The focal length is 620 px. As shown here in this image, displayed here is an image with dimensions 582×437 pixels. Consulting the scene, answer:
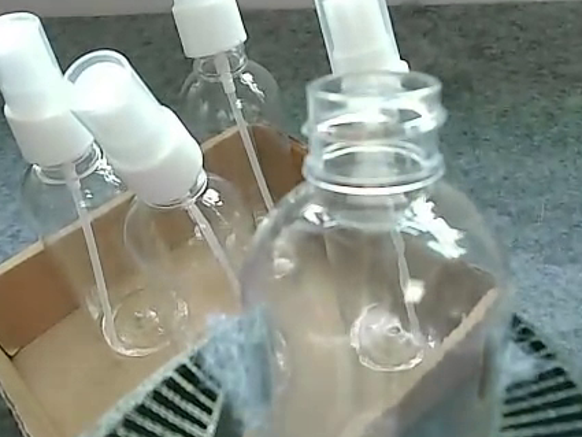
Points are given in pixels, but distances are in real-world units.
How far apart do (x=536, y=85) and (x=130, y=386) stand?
272mm

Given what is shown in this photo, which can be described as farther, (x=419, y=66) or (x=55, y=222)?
(x=419, y=66)

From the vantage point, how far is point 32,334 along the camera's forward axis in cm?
27.0

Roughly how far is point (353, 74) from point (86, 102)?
0.220ft

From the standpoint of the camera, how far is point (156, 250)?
18.9 cm

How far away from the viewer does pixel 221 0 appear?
0.207 m

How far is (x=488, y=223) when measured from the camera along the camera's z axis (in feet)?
0.930

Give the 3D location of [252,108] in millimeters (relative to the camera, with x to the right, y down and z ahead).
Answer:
(-14, -41, 232)

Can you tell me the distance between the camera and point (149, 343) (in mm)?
263

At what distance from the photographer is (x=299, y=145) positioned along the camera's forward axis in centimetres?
27.9

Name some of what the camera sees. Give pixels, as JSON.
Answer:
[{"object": "open bottle", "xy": [373, 251]}]

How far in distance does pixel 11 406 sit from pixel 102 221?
6.8 centimetres

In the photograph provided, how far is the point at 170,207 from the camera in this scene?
17.5 centimetres

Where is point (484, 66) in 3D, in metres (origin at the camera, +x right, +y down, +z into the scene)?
(0.116, -0.091, 0.376)

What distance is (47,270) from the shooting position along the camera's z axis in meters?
0.262

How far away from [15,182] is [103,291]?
145 millimetres

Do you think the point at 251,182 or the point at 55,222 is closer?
the point at 55,222
